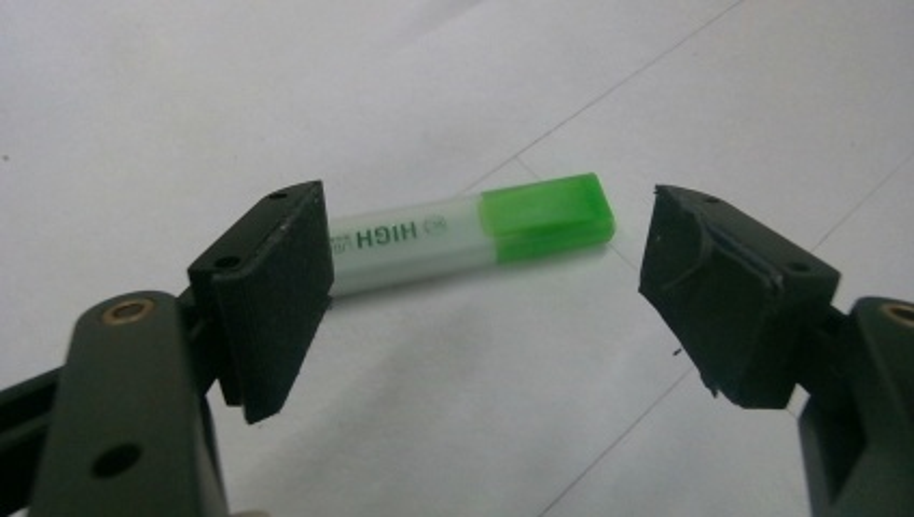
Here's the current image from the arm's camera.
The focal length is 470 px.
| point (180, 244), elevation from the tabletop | 0 in |
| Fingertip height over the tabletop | 2 in |
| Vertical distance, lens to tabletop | 6 in |
